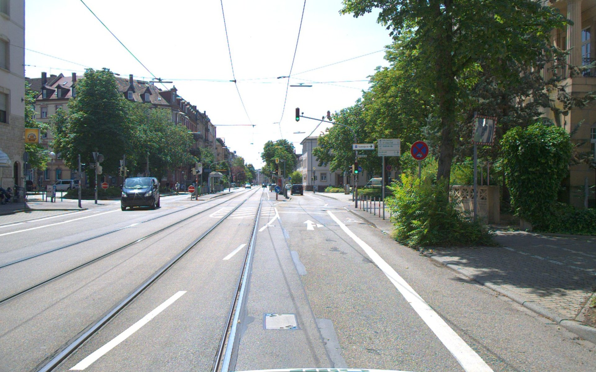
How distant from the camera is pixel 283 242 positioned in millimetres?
13491

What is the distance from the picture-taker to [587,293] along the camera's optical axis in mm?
7241

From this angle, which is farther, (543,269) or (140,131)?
(140,131)

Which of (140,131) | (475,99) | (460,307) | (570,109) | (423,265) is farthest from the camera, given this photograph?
(140,131)

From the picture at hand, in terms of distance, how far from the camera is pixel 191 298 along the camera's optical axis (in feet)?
21.7

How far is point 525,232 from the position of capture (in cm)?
1556

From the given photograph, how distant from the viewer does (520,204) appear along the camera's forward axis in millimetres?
16185

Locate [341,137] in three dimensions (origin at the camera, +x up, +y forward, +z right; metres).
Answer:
(4.67, 54.06, 4.17)

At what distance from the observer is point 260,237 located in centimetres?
1431

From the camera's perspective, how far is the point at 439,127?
14.7 meters

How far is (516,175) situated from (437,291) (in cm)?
1006

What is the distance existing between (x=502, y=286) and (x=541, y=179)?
8632 millimetres

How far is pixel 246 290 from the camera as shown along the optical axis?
721cm

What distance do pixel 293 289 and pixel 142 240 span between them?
773cm

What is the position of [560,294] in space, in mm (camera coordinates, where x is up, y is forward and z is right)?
(-1559, 7380, 3793)

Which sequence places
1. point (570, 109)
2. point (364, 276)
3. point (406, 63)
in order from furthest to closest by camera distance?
point (570, 109) > point (406, 63) > point (364, 276)

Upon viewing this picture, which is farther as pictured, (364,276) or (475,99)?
(475,99)

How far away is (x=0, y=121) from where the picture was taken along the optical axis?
1305 inches

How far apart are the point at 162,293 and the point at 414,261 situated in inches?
226

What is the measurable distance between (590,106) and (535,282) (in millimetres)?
15518

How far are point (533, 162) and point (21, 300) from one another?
14.1m

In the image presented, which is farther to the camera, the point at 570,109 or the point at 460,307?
the point at 570,109

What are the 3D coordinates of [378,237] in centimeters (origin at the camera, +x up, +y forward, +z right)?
(-163, 1577, 239)
